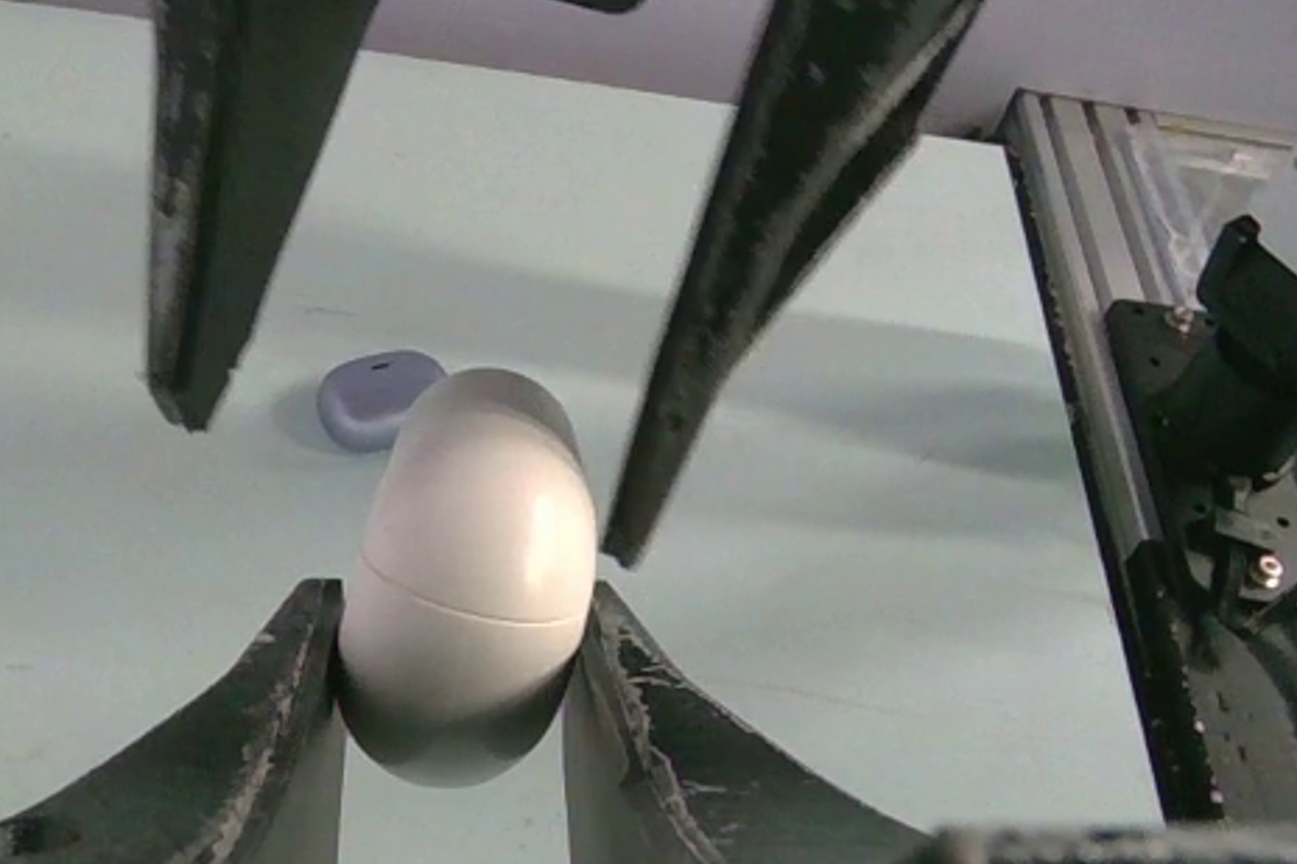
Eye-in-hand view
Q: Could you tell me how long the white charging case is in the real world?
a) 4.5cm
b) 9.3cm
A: a) 4.5cm
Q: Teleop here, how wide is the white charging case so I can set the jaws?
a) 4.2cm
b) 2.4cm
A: b) 2.4cm
